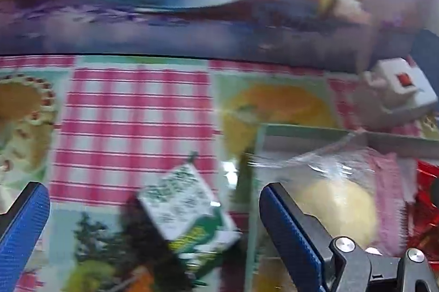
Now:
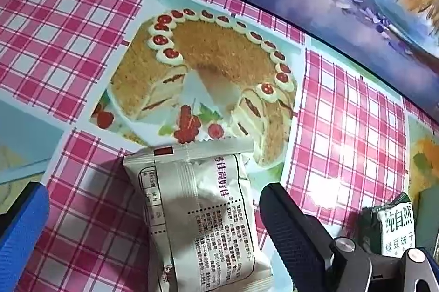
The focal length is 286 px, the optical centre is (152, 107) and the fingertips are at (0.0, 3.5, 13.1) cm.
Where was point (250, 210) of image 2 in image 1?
[7, 203]
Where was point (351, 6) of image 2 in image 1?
[93, 16]
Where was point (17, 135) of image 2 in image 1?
out of view
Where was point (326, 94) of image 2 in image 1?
[92, 98]
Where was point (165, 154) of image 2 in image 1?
out of view
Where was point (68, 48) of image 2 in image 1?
out of view
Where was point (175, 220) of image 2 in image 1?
out of view
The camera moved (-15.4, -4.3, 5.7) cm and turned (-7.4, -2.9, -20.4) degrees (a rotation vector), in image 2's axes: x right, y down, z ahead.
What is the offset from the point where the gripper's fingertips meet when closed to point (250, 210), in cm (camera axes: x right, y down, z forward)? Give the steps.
Same point in image 1: (7, 203)
Lens distortion: too large to triangulate
Depth ~ 12.6 cm
Right of the camera ~ 4.7 cm
Down from the camera ~ 5.0 cm
Offset = (right, down, depth) - fingertips = (4.7, 5.0, 12.6) - (0.0, 3.5, 13.1) = (4.7, 1.5, -0.5) cm
Would the fingertips close on that exact spot? maybe
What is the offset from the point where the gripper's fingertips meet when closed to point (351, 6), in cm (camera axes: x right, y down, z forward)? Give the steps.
Same point in image 1: (93, 16)
Lens distortion: too large to triangulate
Depth ~ 16.8 cm
Right of the camera ~ 15.0 cm
Down from the camera ~ -7.7 cm
Offset = (right, down, depth) - fingertips = (15.0, -7.7, 16.8) - (0.0, 3.5, 13.1) = (15.0, -11.2, 3.7) cm
Would the fingertips close on that exact spot? no
